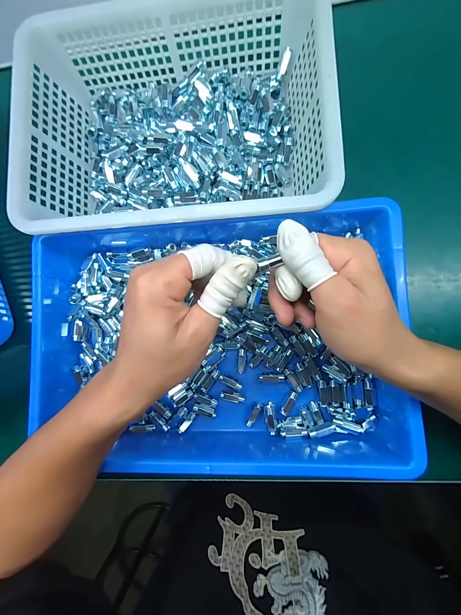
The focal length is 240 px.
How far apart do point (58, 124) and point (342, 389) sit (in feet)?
1.443

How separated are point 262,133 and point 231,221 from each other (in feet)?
0.400

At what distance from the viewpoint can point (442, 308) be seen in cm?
26.8

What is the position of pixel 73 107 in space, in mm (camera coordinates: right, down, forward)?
(-196, -250, 301)

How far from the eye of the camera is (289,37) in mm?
258

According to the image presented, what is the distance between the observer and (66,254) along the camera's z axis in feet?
0.941

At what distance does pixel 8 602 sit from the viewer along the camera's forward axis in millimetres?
166

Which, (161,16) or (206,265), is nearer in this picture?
(206,265)

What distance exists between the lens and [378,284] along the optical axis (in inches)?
5.60

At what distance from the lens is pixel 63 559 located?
0.996 m

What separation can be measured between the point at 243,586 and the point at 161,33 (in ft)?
1.900

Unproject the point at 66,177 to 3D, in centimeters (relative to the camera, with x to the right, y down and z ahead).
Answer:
(-19.5, -15.5, 28.8)

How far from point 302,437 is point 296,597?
14.1cm

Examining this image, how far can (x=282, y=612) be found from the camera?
22.5 cm

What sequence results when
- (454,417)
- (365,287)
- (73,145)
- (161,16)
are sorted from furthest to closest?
(73,145) → (161,16) → (454,417) → (365,287)

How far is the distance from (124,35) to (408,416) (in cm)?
47.3

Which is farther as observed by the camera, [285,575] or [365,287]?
[285,575]

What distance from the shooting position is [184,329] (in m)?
0.148

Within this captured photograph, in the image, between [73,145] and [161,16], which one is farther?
[73,145]

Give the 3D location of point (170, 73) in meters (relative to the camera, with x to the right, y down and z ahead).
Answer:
(-0.072, -0.282, 0.292)

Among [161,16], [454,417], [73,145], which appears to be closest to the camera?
[454,417]

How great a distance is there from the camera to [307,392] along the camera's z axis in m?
0.267

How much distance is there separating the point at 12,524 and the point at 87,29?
1.493ft
